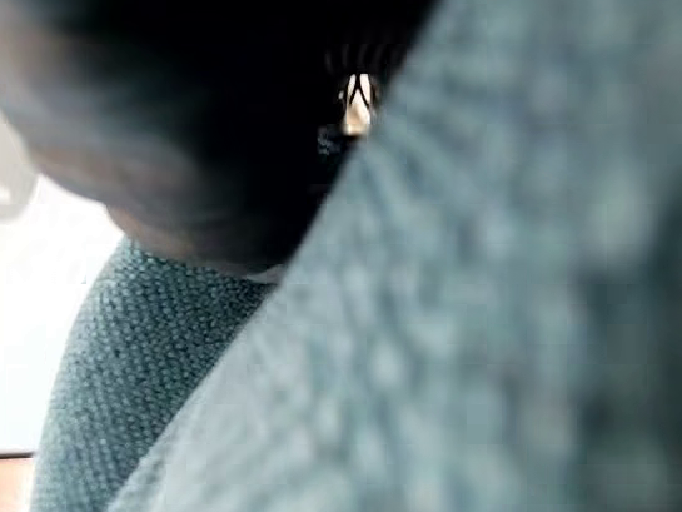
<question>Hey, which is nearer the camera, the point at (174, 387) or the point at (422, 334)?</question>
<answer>the point at (422, 334)</answer>
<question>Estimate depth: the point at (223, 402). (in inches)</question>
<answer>2.1 inches</answer>
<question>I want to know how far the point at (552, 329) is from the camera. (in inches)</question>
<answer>2.2 inches</answer>
